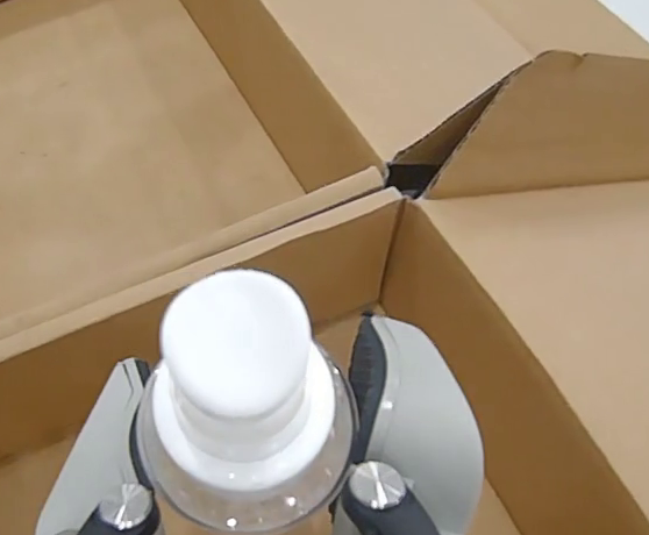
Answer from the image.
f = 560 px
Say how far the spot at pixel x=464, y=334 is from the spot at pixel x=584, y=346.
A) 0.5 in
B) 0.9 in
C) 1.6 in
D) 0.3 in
C
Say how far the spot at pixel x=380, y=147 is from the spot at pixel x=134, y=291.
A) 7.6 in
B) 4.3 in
B
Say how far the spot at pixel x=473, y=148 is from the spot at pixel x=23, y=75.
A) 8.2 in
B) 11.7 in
B
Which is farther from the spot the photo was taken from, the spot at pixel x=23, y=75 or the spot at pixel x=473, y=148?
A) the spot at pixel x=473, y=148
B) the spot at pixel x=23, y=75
B
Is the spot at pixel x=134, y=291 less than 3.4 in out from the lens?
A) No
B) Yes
A
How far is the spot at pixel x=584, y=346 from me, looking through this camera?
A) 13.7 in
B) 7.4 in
B
